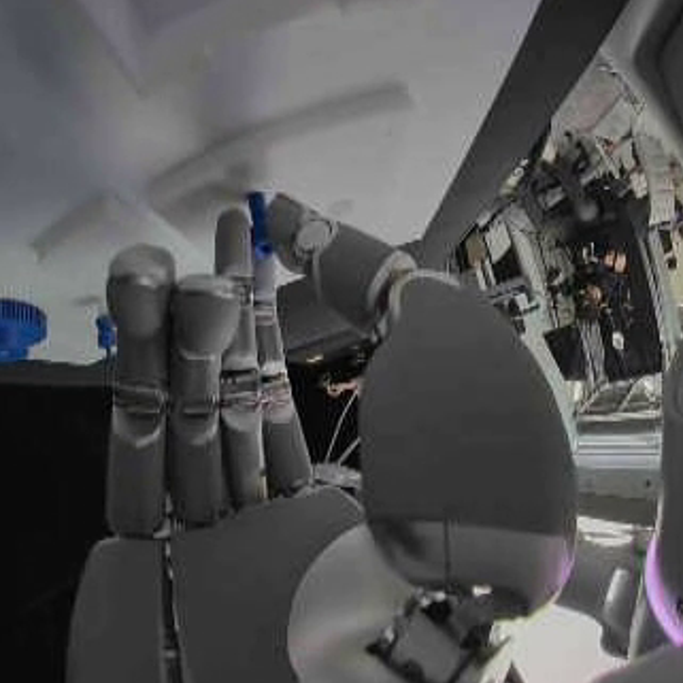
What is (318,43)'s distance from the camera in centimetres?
6.7

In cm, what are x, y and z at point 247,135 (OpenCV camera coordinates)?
(-3.3, -6.0, 8.9)

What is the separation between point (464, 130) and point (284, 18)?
10.6 centimetres

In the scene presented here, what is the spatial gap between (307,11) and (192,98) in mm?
41

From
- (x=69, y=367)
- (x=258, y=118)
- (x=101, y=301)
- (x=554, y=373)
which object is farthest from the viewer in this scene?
(x=554, y=373)

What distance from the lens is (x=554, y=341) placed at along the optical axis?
8.100ft

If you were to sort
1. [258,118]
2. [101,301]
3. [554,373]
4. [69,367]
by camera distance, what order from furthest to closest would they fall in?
[554,373] > [69,367] > [101,301] > [258,118]

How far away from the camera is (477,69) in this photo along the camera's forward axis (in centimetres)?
8.9

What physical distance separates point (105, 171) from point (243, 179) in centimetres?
5.5

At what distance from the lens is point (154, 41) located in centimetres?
4.8

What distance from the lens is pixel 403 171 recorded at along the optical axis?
0.471ft

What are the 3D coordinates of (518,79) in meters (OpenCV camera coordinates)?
(0.087, -0.098, 0.101)

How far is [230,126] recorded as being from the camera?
84 millimetres

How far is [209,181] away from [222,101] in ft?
0.10

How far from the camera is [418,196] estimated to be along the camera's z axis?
0.581ft

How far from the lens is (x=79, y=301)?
5.32 inches

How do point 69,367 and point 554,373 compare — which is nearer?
point 69,367

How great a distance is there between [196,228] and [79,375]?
13.01 inches

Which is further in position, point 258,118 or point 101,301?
point 101,301

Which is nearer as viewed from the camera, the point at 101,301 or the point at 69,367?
the point at 101,301

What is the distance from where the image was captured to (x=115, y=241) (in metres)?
0.11

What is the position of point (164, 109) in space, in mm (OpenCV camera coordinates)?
(-55, -59, 67)

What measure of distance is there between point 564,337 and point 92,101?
332.5 centimetres
